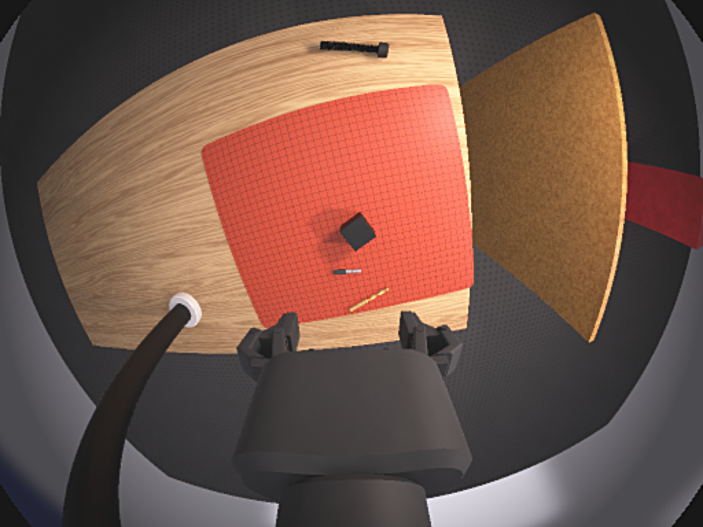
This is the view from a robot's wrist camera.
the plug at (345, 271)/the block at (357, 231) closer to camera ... the block
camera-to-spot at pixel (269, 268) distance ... 504 mm
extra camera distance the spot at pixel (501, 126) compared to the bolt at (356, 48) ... 318 mm
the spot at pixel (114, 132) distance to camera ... 377 mm
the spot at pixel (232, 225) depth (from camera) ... 471 mm
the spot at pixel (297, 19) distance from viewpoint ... 820 mm
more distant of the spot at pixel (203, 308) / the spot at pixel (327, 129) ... the spot at pixel (203, 308)
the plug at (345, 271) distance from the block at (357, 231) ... 97 mm
